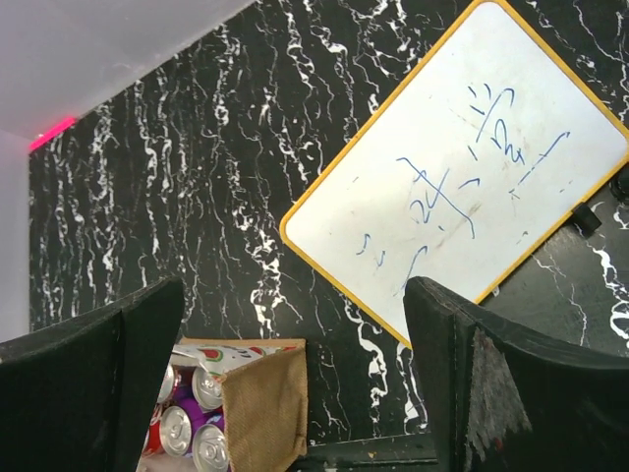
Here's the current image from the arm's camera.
For the point at [33, 96] and the point at [262, 146], which is farther from the camera? Answer in a sentence. Of the point at [33, 96] and the point at [262, 146], the camera is farther from the point at [33, 96].
For the point at [143, 439] and the point at [282, 34], which is farther from the camera? Answer in a sentence. Of the point at [143, 439] and the point at [282, 34], the camera is farther from the point at [282, 34].
For the point at [51, 41] and the point at [512, 292], which is farther from the camera? Answer in a sentence. Of the point at [51, 41] and the point at [512, 292], the camera is farther from the point at [51, 41].
how far away is the point at [287, 369] from the camera in this shot
[cm] Round it. Answer in a sentence. The point at [287, 369] lies at roughly 48 cm from the camera.
